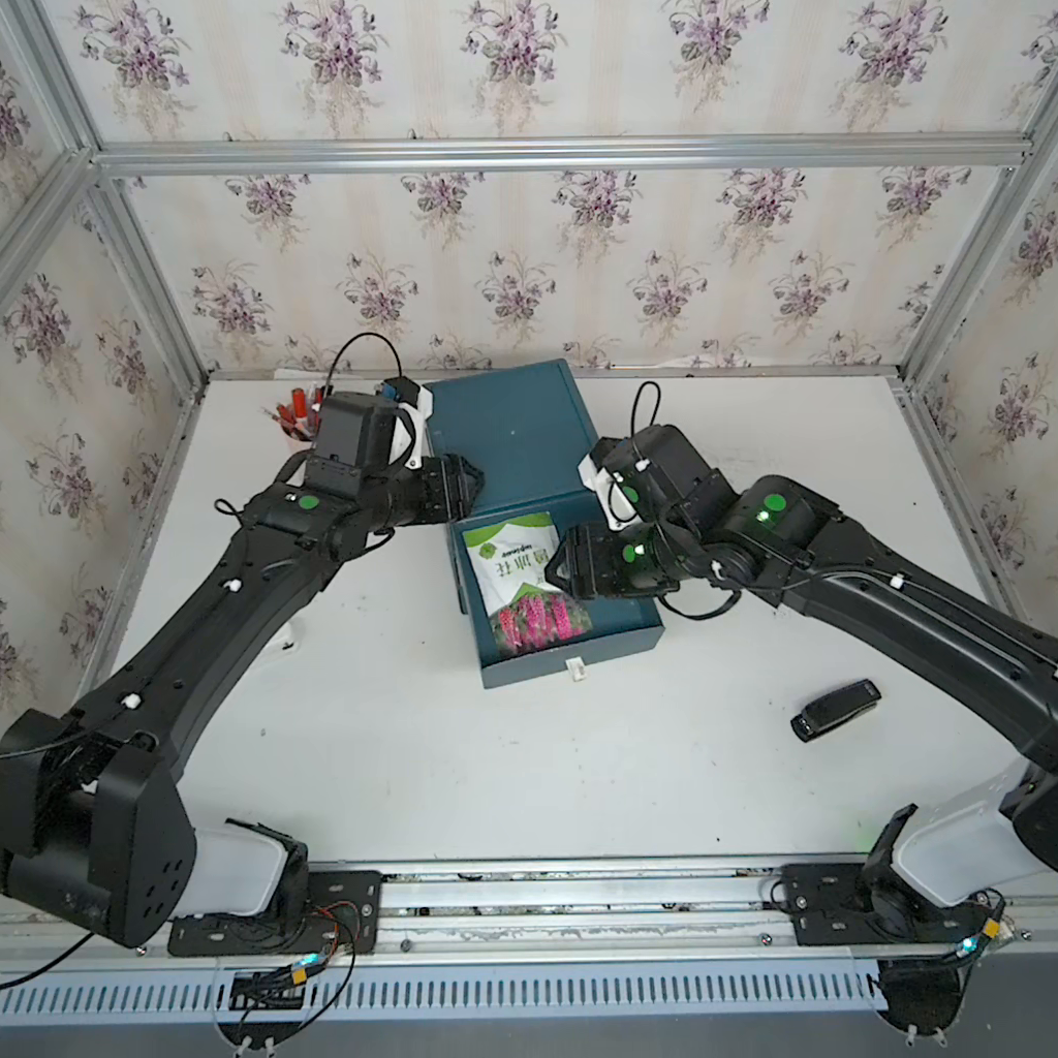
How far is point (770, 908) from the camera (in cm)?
75.0
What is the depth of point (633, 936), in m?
0.737
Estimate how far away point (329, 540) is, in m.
0.571
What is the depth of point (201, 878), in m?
0.528
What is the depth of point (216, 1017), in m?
0.696
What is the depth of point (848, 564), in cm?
49.5
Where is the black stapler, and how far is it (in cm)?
(849, 702), 83.7 cm
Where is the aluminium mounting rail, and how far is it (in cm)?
(854, 910), 74.0 cm
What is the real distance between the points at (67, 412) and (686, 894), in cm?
90.5
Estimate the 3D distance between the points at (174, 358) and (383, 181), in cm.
45.9
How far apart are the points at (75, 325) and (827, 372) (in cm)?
111.5
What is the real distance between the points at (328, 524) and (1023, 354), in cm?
95.1
